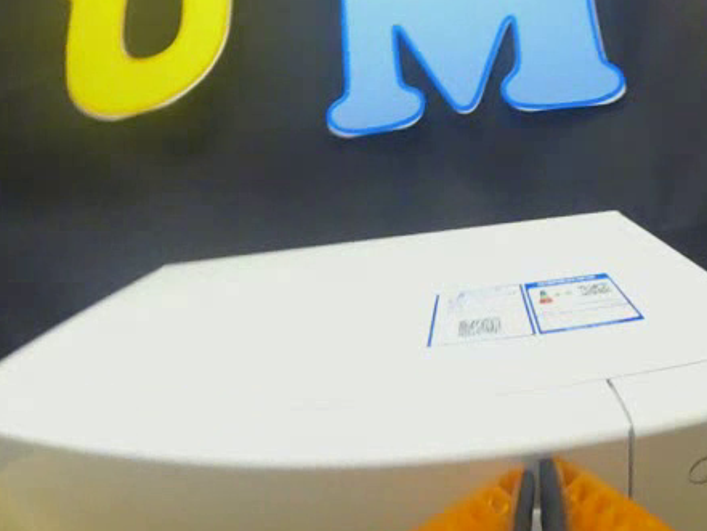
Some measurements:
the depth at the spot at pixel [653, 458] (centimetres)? The depth is 12.2 centimetres.
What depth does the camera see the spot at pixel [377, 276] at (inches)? It's roughly 11.4 inches from the lens.
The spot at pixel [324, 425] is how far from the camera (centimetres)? About 16.0 centimetres from the camera.
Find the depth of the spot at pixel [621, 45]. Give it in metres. I'd estimate 0.483 metres.
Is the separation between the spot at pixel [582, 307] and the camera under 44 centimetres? yes
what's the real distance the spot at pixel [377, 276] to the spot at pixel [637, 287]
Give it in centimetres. Estimated: 14.0 centimetres.
